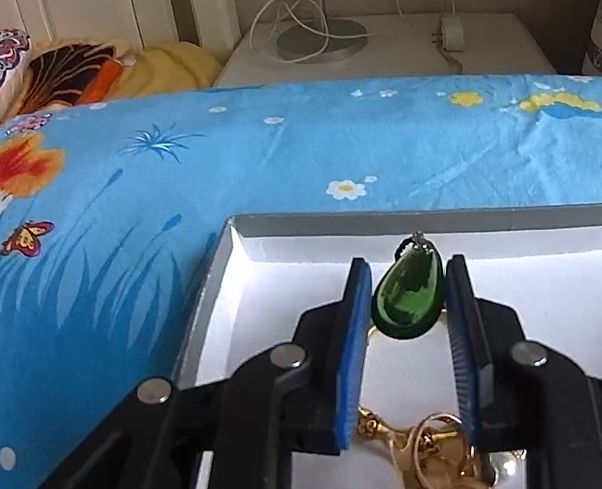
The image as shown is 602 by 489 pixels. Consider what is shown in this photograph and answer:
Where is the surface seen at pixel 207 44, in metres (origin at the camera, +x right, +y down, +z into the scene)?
(-0.188, -0.355, 0.753)

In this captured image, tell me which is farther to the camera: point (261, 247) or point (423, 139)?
point (423, 139)

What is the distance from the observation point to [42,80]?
2.138 feet

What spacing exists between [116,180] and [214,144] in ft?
0.23

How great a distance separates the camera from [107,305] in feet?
0.71

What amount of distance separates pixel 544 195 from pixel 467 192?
4.3 cm

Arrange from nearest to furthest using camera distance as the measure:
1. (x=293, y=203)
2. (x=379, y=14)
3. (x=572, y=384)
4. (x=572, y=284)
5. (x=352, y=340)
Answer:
1. (x=572, y=384)
2. (x=352, y=340)
3. (x=572, y=284)
4. (x=293, y=203)
5. (x=379, y=14)

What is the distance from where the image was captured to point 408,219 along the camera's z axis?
184 millimetres

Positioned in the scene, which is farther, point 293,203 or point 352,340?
point 293,203

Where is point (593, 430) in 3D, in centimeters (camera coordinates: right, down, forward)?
(4.0, 3.0, 5.1)

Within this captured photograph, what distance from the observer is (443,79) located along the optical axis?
291 mm

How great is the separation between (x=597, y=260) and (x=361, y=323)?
0.490 ft

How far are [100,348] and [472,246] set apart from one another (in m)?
0.18

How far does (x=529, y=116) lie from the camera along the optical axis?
0.25 metres

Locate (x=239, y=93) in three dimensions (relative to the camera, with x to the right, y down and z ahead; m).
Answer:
(-0.049, -0.109, 0.315)

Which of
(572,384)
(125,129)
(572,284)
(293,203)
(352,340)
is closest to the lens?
(572,384)

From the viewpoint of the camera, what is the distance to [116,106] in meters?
0.33

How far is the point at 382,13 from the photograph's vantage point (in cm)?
71.4

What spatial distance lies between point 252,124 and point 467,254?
16.4 cm

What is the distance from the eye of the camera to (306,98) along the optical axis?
295mm

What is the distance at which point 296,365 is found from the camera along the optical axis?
0.08 metres

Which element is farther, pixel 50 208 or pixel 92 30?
pixel 92 30

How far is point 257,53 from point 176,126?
455 millimetres
